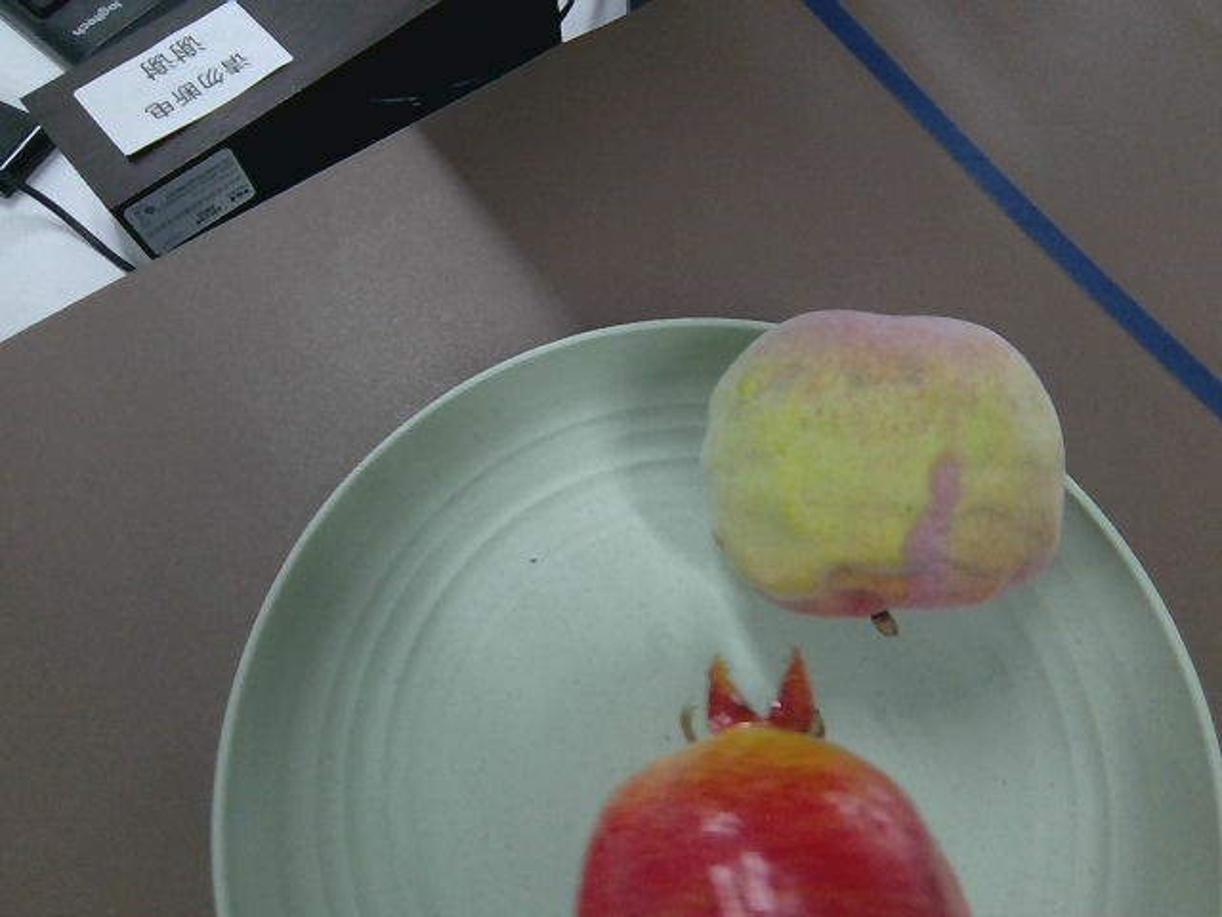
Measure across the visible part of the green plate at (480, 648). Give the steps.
Physical size: about 22.3 cm
Edges: (256, 618), (1169, 618)
Apparent size = 1169 - 256 = 913 px
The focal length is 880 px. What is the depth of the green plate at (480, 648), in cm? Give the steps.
Distance from the camera = focal length * physical size / apparent size = 880 * 22.3 / 913 = 21.5 cm
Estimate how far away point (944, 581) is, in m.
0.181
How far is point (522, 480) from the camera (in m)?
0.252
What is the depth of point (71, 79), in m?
0.373
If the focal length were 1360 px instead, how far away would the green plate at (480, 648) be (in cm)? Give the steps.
Distance from the camera = focal length * physical size / apparent size = 1360 * 22.3 / 913 = 33.2 cm
